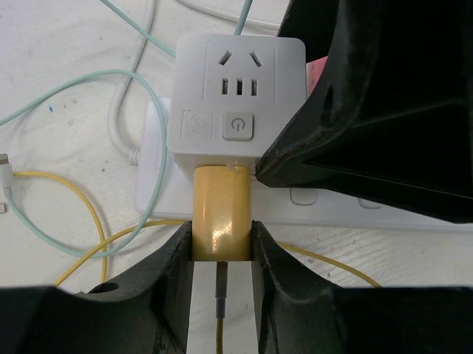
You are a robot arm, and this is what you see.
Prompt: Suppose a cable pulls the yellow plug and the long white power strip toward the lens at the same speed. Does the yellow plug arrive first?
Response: yes

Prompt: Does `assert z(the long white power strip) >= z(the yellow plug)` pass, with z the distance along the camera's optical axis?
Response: yes

